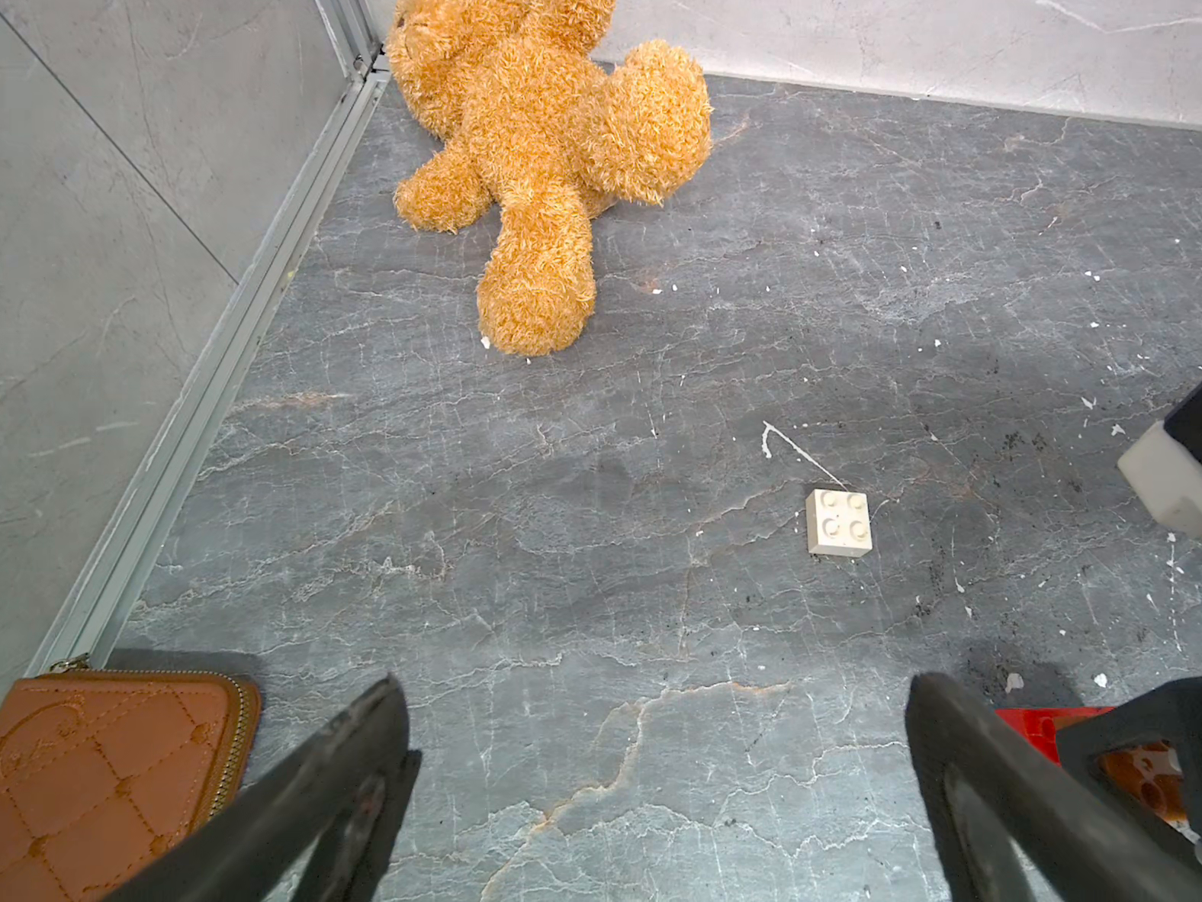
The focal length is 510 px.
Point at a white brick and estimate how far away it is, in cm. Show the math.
Location: (839, 523)
Edges: (809, 525), (869, 520)
Apparent size = sqrt((869 - 809)^2 + (525 - 520)^2) = 60 px
True size: about 3.5 cm
Distance from the camera = focal length * true size / apparent size = 510 * 3.5 / 60 = 29.8 cm
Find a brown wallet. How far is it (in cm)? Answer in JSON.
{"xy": [84, 778], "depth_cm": 21.4}
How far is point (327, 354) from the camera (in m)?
0.345
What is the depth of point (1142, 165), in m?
0.499
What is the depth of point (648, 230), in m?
0.416
